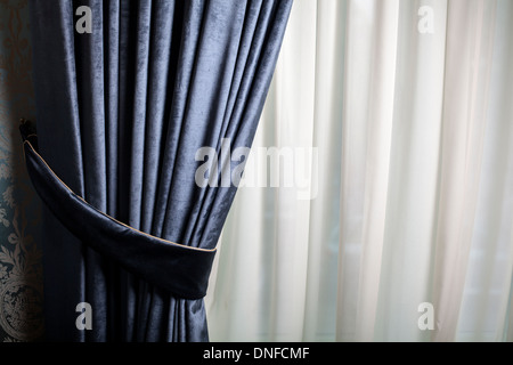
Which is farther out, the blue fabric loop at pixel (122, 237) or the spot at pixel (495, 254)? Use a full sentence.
As for the blue fabric loop at pixel (122, 237) and the spot at pixel (495, 254), the farther away is the spot at pixel (495, 254).
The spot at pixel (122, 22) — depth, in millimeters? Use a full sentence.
The estimated depth of the spot at pixel (122, 22) from the camera is 892 mm.
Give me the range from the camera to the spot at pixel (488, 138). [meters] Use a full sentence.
Relative to the camera, the spot at pixel (488, 138) sits at a depth of 1.010 m.
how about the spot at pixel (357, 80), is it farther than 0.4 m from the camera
Yes.
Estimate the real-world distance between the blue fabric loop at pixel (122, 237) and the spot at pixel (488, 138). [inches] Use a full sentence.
The segment joining the blue fabric loop at pixel (122, 237) and the spot at pixel (488, 138) has a length of 26.6 in.
